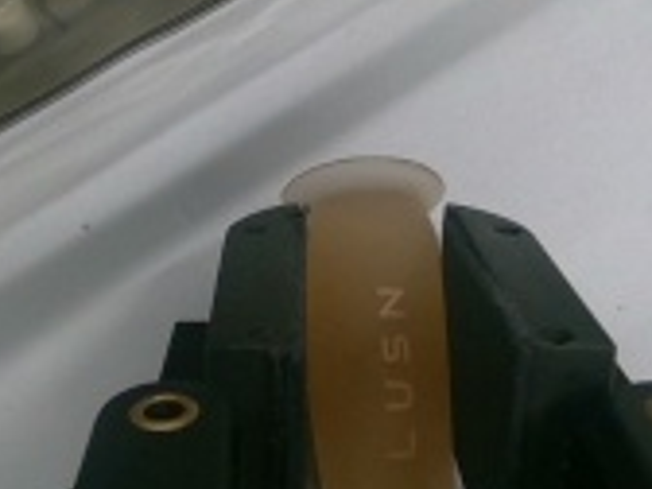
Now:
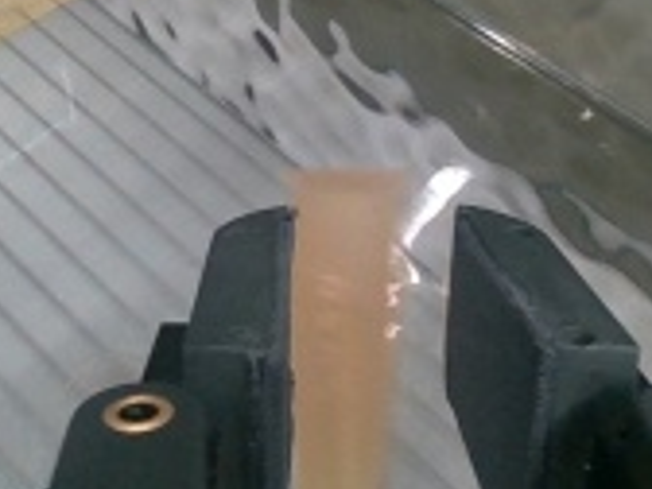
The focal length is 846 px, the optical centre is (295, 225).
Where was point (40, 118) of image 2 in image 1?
out of view
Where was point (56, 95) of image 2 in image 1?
out of view
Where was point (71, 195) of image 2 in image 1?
out of view
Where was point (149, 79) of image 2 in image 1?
out of view
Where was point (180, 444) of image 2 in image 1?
on the gripper
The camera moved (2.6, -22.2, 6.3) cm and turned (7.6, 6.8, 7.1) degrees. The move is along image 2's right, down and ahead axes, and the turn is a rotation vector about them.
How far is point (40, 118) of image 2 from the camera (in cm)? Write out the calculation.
In image 1: out of view, so can't triangulate
Estimated depth ≈ 22.5 cm
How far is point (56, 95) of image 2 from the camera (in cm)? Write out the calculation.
In image 1: out of view, so can't triangulate
Estimated depth ≈ 22.9 cm
